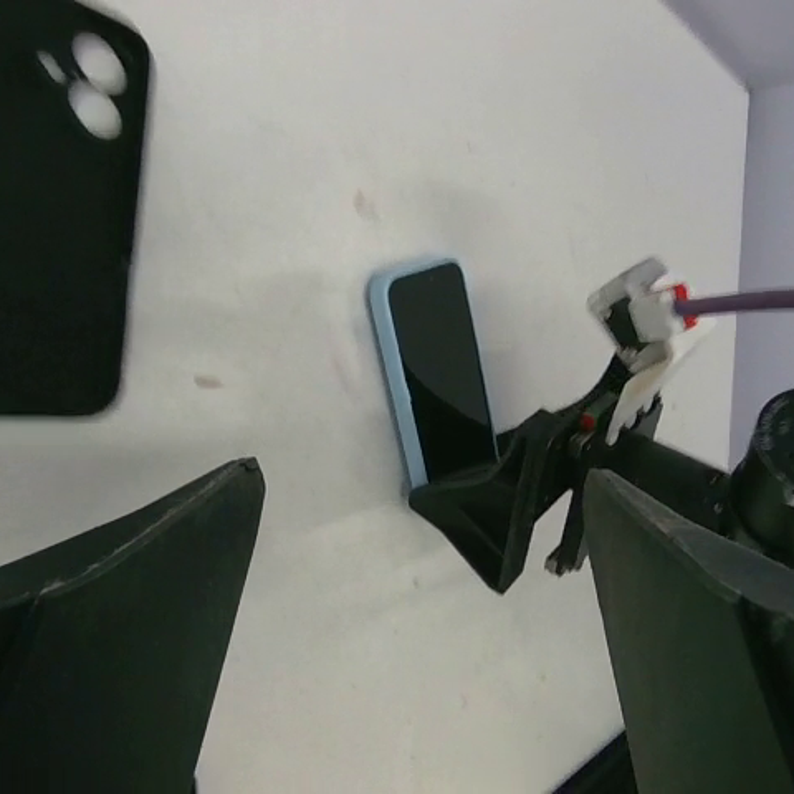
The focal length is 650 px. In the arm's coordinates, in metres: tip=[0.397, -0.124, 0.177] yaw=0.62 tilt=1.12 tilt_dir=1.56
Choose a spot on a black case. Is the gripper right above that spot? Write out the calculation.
Black case: pixel (15, 215)
Going straight down, the gripper lands at: (111, 425)
Offset right in the image ≈ -0.032 m
Offset up in the image ≈ 0.076 m
Image right, in the arm's axes = (cos(yaw), sin(yaw)) = (cos(0.62), sin(0.62)) = (0.814, 0.581)
Image up, in the arm's axes = (-sin(yaw), cos(yaw)) = (-0.581, 0.814)
Move = offset right × image right + offset up × image up = -0.032 × (0.814, 0.581) + 0.076 × (-0.581, 0.814) = (-0.070, 0.043) m
New position = tip + move = (0.397, -0.124) + (-0.070, 0.043) = (0.327, -0.081) m
Length of the move = √((-0.070)² + 0.043²) = 0.082 m
Lined up (within 0.02 m)? 0.082 ≥ 0.02, so no
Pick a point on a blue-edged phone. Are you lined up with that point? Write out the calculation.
Blue-edged phone: pixel (442, 373)
Going straight down, the gripper lands at: (111, 425)
Offset right in the image ≈ 0.185 m
Offset up in the image ≈ 0.018 m
Image right, in the arm's axes = (cos(yaw), sin(yaw)) = (cos(0.62), sin(0.62)) = (0.814, 0.581)
Image up, in the arm's axes = (-sin(yaw), cos(yaw)) = (-0.581, 0.814)
Move = offset right × image right + offset up × image up = 0.185 × (0.814, 0.581) + 0.018 × (-0.581, 0.814) = (0.140, 0.122) m
New position = tip + move = (0.397, -0.124) + (0.140, 0.122) = (0.537, -0.002) m
Length of the move = √(0.140² + 0.122²) = 0.186 m
Lined up (within 0.02 m)? 0.186 ≥ 0.02, so no
